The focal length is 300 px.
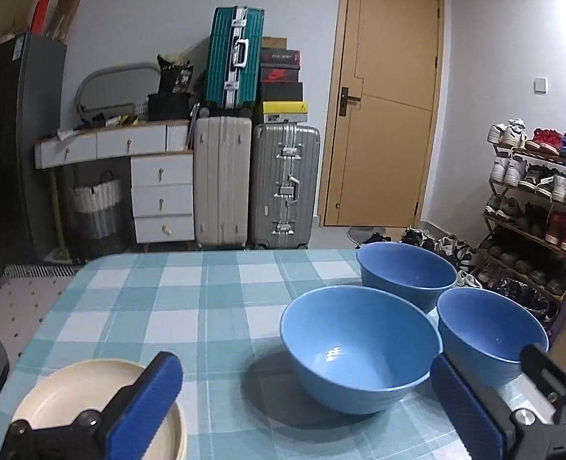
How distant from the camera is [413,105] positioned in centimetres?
209.5

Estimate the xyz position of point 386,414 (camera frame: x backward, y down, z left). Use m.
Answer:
(-0.267, 0.201, -0.113)

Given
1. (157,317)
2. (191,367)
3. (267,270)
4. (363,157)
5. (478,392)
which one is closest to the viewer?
(478,392)

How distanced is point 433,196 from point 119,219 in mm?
2407

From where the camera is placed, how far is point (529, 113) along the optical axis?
1273mm

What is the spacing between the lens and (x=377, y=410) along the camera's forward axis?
0.770 ft

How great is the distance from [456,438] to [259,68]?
1.790 meters

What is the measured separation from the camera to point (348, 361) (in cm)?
34.5

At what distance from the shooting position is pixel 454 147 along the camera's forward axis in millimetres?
2051

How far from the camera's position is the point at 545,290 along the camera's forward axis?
1.020 metres

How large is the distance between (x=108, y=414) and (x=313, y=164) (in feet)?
5.287

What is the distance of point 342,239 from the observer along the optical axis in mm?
2080

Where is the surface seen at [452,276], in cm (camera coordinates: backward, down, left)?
(-42.2, 7.0, -27.5)

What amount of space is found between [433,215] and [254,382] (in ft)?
8.056

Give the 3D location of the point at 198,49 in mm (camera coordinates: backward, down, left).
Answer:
(-1677, -1227, 583)

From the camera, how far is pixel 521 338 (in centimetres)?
30.3

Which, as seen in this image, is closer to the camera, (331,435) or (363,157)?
(331,435)

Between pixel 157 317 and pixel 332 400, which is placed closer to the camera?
pixel 332 400

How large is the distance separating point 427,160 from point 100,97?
8.356 ft

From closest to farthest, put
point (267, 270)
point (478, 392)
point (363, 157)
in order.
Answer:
point (478, 392) < point (267, 270) < point (363, 157)

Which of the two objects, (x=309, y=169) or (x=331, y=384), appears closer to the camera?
(x=331, y=384)

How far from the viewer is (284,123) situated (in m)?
1.593

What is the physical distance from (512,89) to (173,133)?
2.126 metres
